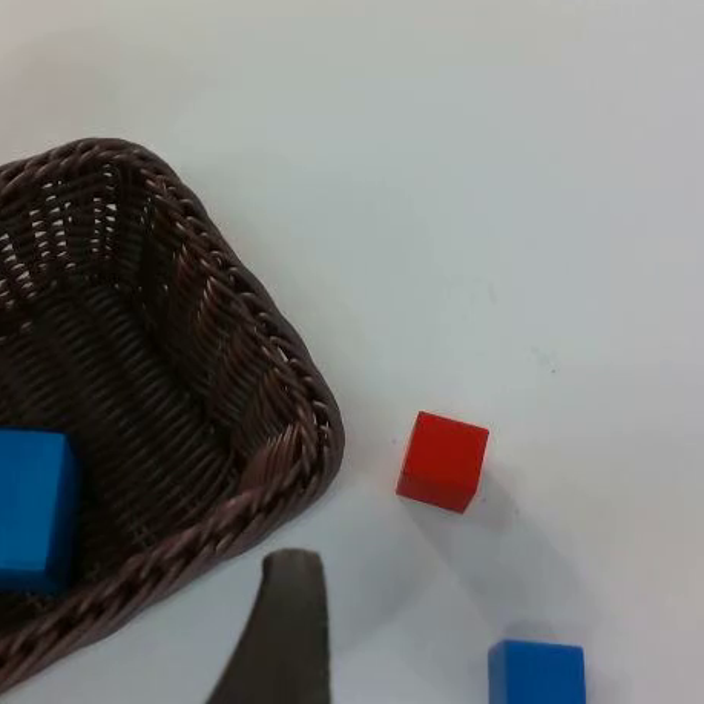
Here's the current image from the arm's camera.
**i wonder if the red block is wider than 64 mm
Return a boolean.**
false

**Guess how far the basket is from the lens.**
The distance from the camera to the basket is 427 mm.

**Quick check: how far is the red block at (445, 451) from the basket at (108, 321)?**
The basket at (108, 321) lies at a distance from the red block at (445, 451) of about 161 mm.

